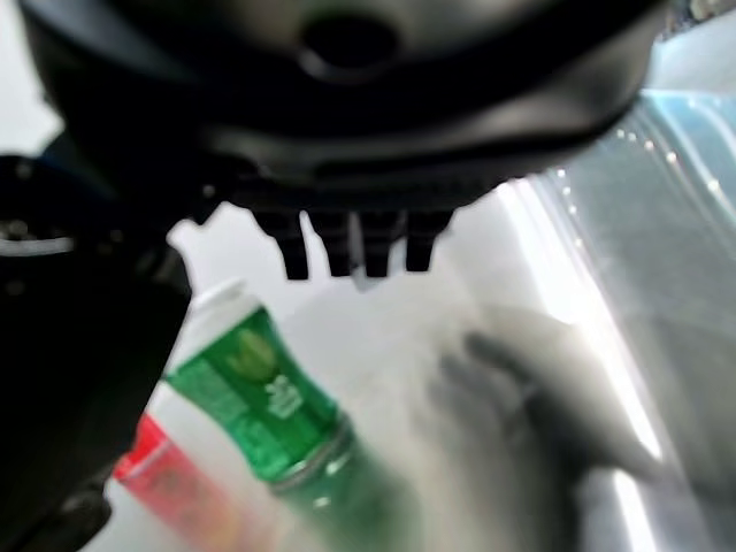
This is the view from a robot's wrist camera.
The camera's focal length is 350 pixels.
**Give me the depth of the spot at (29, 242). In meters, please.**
0.057 m

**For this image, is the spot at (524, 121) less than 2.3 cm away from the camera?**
No

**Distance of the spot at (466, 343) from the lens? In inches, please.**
7.4 in

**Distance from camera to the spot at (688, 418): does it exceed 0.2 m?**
No

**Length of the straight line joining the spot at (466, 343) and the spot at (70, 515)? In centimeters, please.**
16.4 cm

